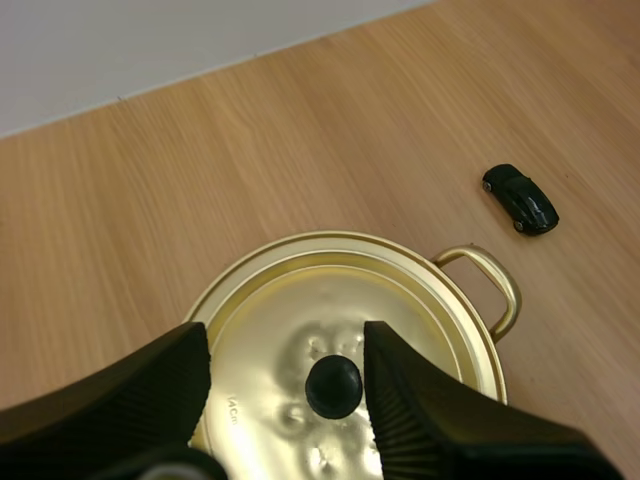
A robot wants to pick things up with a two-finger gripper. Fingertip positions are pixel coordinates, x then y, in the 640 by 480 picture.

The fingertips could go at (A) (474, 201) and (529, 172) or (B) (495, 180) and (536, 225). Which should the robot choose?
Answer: A

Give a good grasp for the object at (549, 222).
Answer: [[503, 161], [554, 242]]

